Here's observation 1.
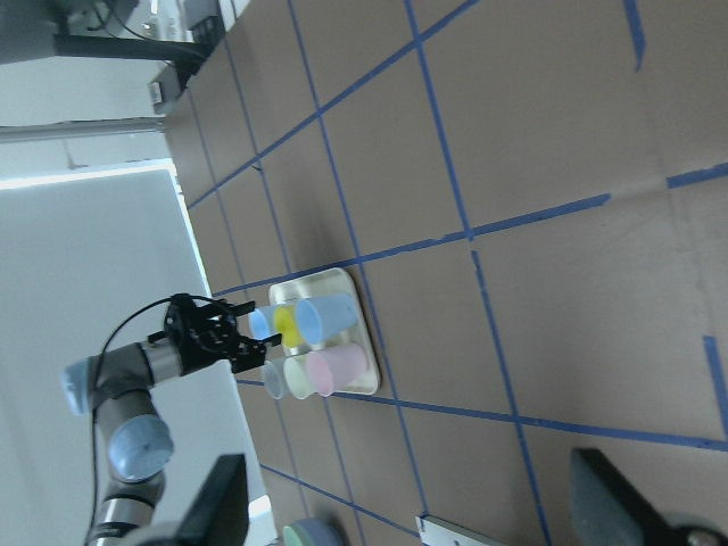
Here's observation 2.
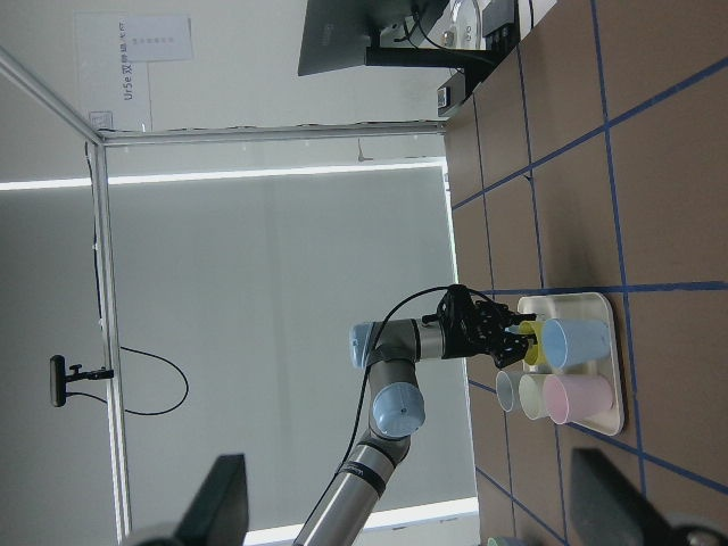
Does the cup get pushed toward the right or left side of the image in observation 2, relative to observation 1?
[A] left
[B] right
[B] right
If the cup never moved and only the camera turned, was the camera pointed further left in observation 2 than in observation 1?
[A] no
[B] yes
[B] yes
